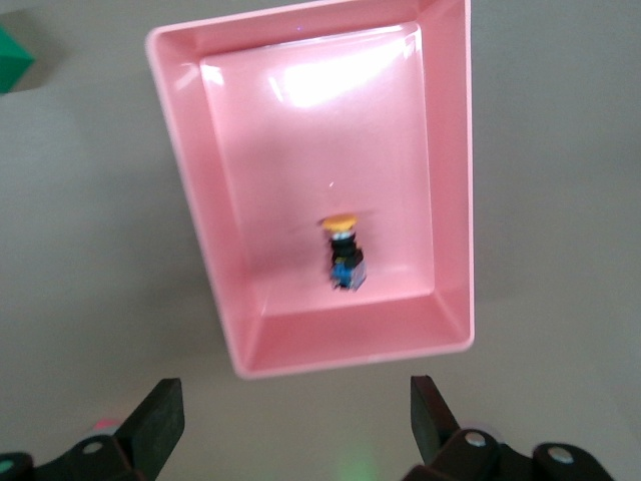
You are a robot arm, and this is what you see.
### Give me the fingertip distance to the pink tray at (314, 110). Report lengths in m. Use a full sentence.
The distance separating the pink tray from the fingertips is 0.307 meters.

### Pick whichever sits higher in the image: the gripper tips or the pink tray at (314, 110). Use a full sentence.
The pink tray at (314, 110) is higher in the image.

